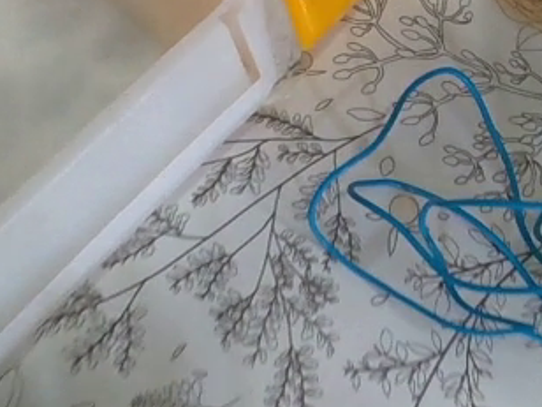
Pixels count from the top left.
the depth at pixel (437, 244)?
It's 20.6 cm away.
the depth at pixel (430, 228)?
It's 20.7 cm away.
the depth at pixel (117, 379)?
It's 17.6 cm away.
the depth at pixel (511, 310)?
It's 20.5 cm away.
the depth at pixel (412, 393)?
It's 19.2 cm away.
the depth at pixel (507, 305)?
It's 20.5 cm away.
